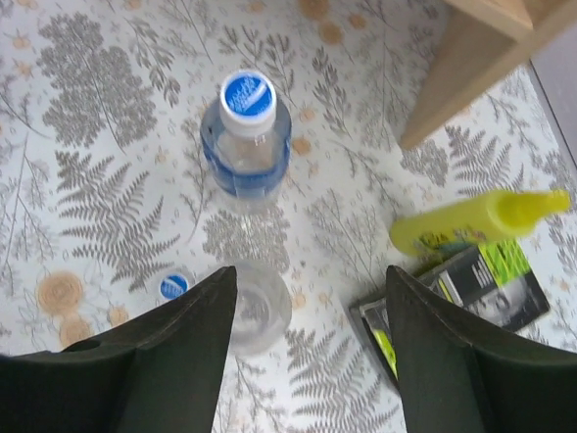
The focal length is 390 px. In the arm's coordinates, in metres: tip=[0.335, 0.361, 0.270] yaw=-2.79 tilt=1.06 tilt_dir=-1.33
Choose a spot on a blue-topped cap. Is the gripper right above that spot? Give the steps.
Blue-topped cap: pixel (247, 93)
Where the gripper would land: (267, 287)
Gap right in the picture ≈ -0.027 m
Gap up in the picture ≈ 0.095 m
Picture right, in the arm's axes = (cos(yaw), sin(yaw)) = (cos(-2.79), sin(-2.79)) = (-0.939, -0.344)
Picture up, in the arm's axes = (-sin(yaw), cos(yaw)) = (0.344, -0.939)
Move = gap right * picture right + gap up * picture up = -0.027 * (-0.939, -0.344) + 0.095 * (0.344, -0.939) = (0.058, -0.080) m
Target = tip + move = (0.335, 0.361) + (0.058, -0.080) = (0.393, 0.281) m
Distance to move = sqrt(0.058^2 + (-0.080)^2) = 0.099 m
Lined up (within 0.02 m)? 0.099 >= 0.02, so no
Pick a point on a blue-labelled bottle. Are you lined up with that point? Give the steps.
Blue-labelled bottle: pixel (247, 122)
Where the gripper would land: (267, 287)
Gap right in the picture ≈ -0.026 m
Gap up in the picture ≈ 0.080 m
Picture right, in the arm's axes = (cos(yaw), sin(yaw)) = (cos(-2.79), sin(-2.79)) = (-0.939, -0.344)
Picture up, in the arm's axes = (-sin(yaw), cos(yaw)) = (0.344, -0.939)
Move = gap right * picture right + gap up * picture up = -0.026 * (-0.939, -0.344) + 0.080 * (0.344, -0.939) = (0.052, -0.066) m
Target = tip + move = (0.335, 0.361) + (0.052, -0.066) = (0.387, 0.295) m
Distance to move = sqrt(0.052^2 + (-0.066)^2) = 0.084 m
Lined up (within 0.02 m)? 0.084 >= 0.02, so no
